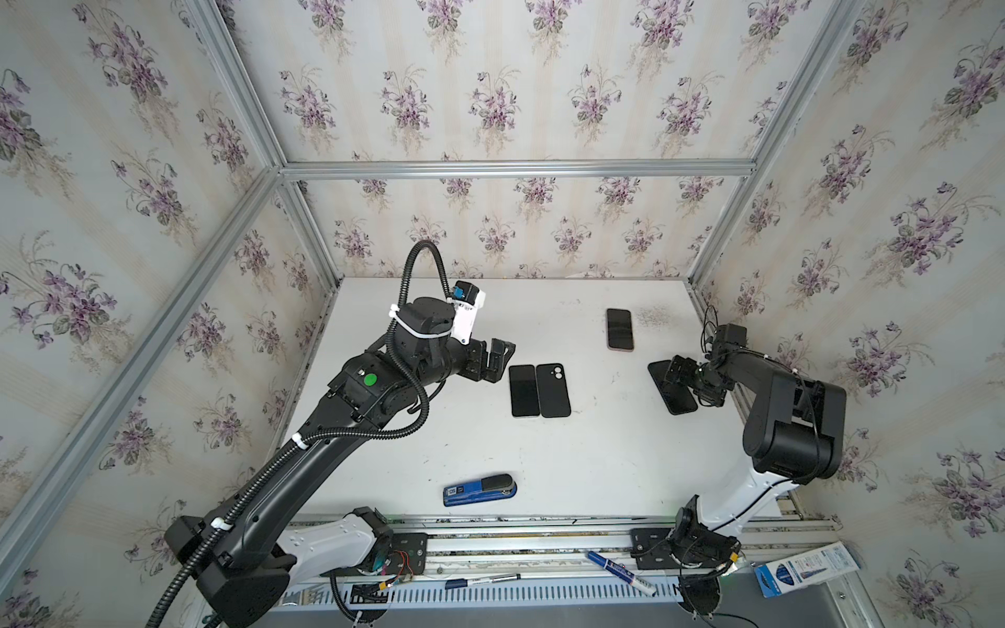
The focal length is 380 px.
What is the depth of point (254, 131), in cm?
86.2
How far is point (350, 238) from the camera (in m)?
1.19
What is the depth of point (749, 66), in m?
0.84
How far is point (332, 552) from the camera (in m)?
0.54
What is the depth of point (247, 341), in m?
0.88
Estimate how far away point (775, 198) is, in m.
0.95
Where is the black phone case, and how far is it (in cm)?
(554, 393), 97.9 cm
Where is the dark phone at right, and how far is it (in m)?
(617, 321), 1.140 m
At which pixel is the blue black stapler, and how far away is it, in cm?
(492, 487), 77.9 cm
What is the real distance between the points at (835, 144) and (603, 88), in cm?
49.6
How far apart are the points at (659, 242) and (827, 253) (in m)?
0.45
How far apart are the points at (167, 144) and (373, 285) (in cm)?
63.3
